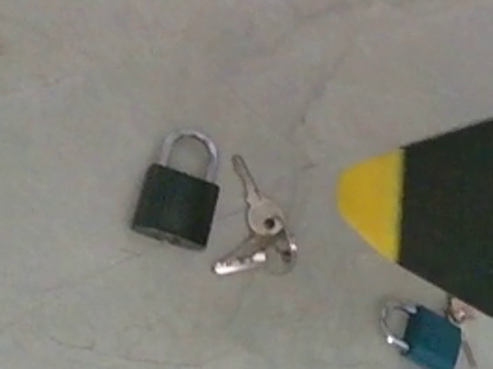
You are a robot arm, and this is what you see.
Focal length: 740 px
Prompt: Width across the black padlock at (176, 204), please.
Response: 3.2 cm

